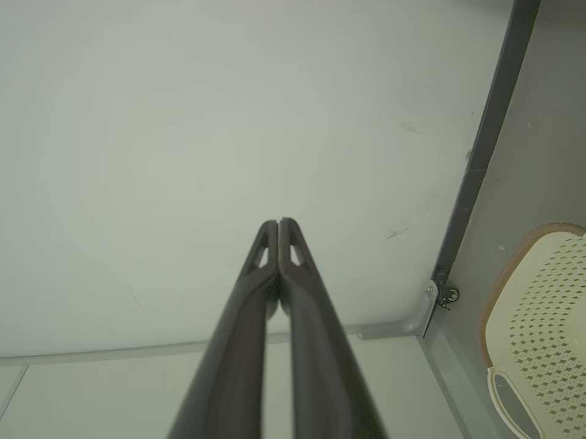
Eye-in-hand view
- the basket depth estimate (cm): 50
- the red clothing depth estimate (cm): not in the image
